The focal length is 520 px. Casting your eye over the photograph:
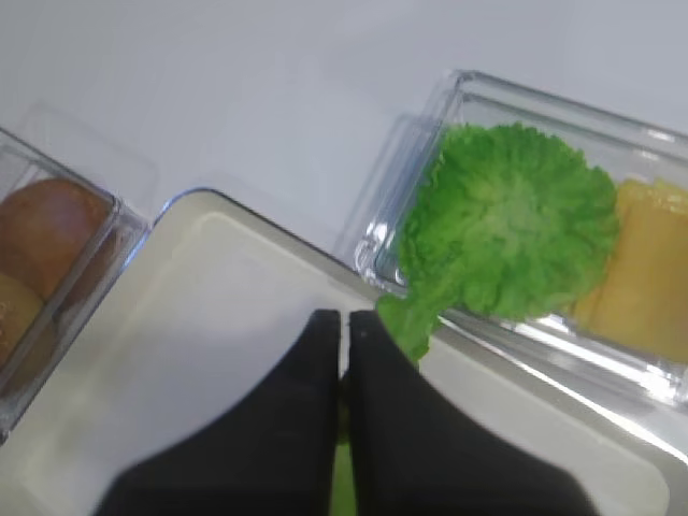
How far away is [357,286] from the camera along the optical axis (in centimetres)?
33.7

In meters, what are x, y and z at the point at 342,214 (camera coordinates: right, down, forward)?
(-0.003, -0.019, 0.364)

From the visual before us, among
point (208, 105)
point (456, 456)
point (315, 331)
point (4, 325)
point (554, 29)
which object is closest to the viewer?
point (456, 456)

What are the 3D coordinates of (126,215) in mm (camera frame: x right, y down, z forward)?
(-162, -19, 389)

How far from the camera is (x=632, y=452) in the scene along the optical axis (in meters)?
0.294

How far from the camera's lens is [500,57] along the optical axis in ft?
1.221

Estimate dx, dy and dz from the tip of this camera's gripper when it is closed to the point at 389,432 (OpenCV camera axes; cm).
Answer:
(0.6, 0.0, -5.4)

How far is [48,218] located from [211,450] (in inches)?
14.74

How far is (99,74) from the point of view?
432mm

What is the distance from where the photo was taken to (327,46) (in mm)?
400

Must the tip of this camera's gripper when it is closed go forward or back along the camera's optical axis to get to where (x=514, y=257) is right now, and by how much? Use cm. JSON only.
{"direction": "forward", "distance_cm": 17.6}

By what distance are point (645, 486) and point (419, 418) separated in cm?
28.8

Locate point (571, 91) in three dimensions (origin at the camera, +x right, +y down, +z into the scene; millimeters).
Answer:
(151, -101, 356)

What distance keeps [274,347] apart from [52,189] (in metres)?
0.203

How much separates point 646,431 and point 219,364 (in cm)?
25.5

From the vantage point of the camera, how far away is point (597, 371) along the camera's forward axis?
0.286m

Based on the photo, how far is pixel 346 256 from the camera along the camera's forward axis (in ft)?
1.168

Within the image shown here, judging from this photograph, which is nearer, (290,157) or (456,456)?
(456,456)

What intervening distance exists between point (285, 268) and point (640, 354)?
0.709 feet

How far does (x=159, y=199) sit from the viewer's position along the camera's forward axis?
0.393 meters

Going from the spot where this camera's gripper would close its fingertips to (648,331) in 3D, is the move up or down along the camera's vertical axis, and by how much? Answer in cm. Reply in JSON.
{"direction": "down", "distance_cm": 2.2}

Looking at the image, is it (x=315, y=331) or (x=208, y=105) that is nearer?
(x=315, y=331)

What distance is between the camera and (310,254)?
1.124 feet

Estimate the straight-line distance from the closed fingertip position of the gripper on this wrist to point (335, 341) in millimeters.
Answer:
22

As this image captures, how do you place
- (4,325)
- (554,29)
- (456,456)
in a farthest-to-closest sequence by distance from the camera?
(554,29) > (4,325) > (456,456)

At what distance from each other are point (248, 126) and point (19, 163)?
0.189 metres
